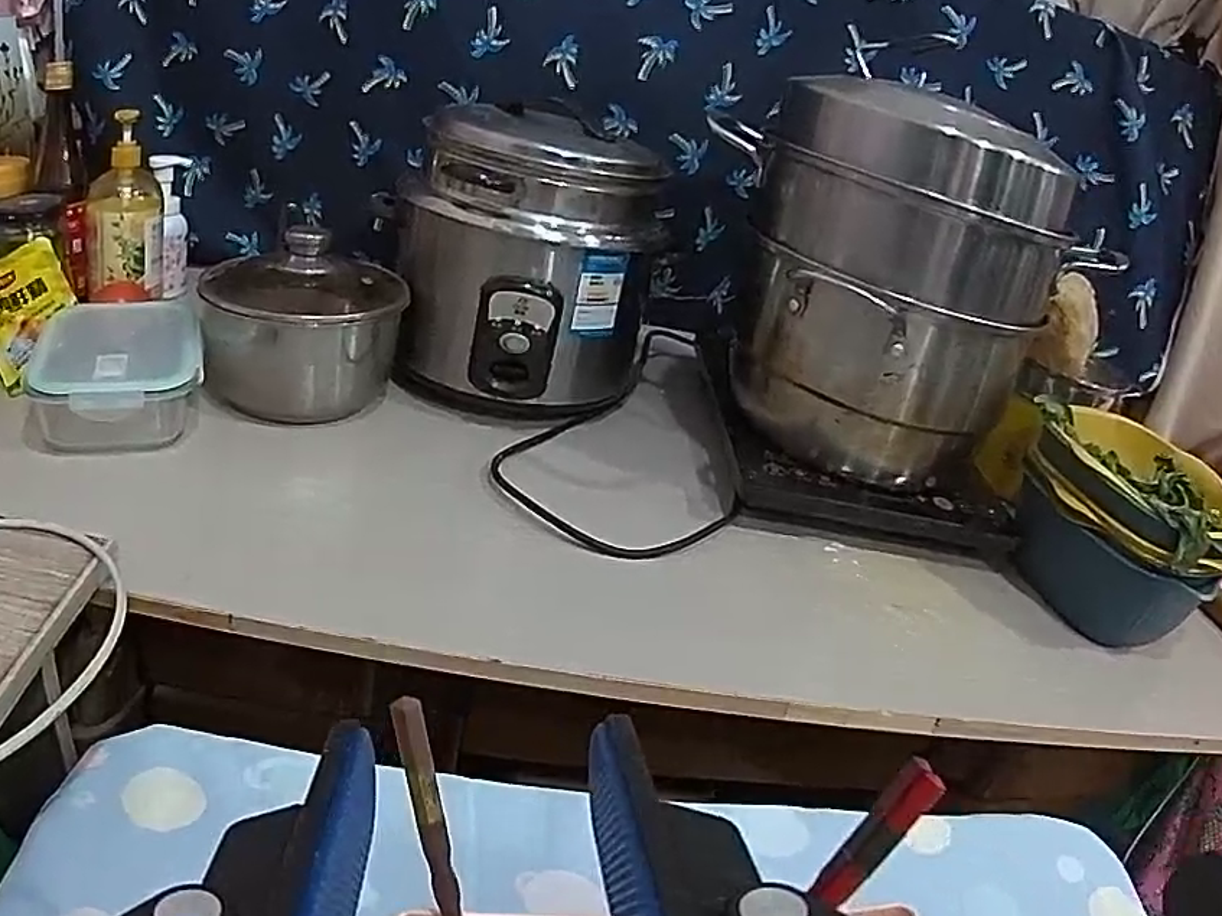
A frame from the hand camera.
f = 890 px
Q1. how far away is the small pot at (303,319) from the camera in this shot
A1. 27.4 inches.

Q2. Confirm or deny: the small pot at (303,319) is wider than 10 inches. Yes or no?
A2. No.

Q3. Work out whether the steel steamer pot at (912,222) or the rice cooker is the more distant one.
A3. The rice cooker.

